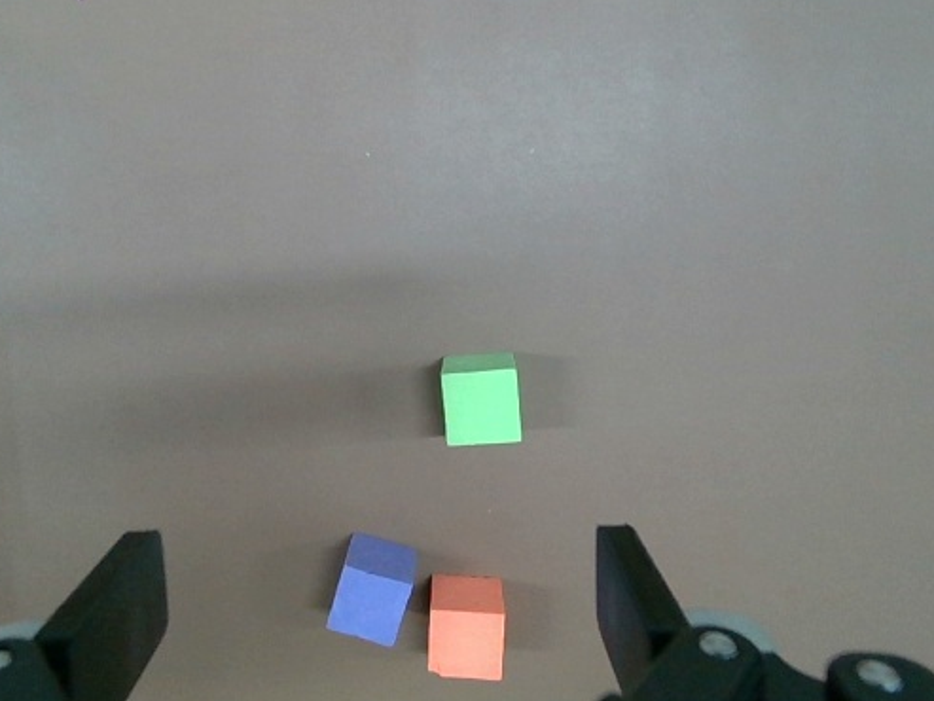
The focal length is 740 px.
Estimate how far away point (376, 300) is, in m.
0.63
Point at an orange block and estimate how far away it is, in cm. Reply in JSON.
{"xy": [467, 645], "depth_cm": 60.7}
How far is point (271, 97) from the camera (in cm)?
61.1
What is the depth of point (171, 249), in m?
0.63
